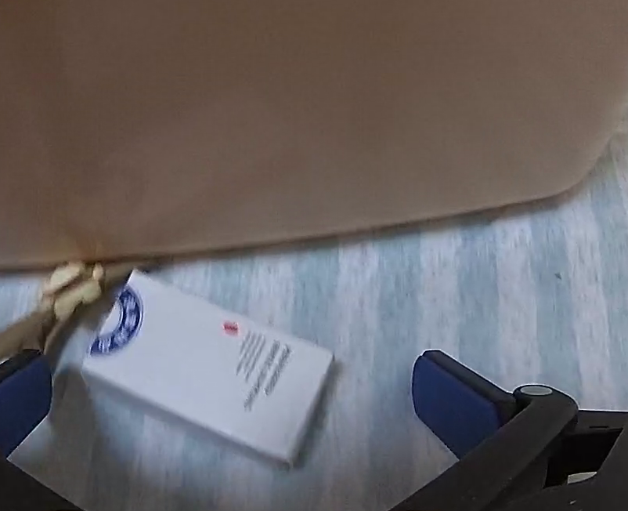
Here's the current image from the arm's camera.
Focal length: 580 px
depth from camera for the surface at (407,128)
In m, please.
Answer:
0.126
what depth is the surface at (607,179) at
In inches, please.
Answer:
7.2
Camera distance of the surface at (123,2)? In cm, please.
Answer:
8.2
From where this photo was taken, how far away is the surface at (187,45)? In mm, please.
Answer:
93
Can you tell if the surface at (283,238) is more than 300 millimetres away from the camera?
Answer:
no
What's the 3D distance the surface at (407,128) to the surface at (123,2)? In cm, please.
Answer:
6.8
